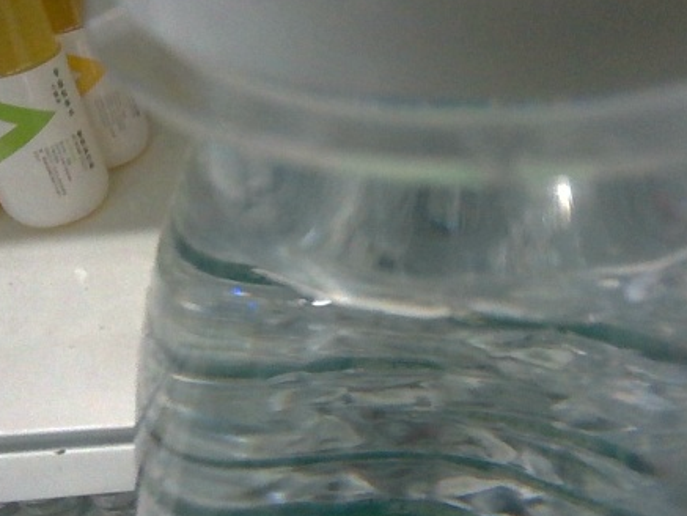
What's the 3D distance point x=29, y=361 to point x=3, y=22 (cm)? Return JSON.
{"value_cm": 17.1}

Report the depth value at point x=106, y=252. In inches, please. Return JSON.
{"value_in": 14.4}

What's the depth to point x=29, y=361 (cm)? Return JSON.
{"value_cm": 30.6}

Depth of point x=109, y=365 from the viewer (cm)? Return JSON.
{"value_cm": 29.8}

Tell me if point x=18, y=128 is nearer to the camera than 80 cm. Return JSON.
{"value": true}

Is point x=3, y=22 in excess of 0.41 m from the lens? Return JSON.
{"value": false}

